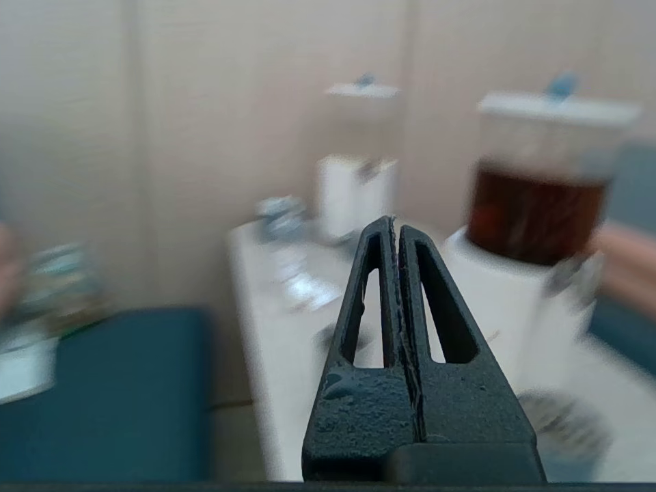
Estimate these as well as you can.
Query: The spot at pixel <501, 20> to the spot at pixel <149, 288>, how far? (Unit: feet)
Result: About 5.0 feet apart.
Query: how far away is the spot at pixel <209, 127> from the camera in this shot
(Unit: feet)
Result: Estimated at 4.6 feet.
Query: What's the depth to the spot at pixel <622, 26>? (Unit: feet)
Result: I'd say 5.0 feet.
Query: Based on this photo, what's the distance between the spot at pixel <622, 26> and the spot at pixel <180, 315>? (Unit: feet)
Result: Roughly 6.0 feet.
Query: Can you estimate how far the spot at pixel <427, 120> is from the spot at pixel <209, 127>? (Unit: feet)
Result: I get 2.5 feet.
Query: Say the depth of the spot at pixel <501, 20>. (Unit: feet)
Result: 4.9 feet.
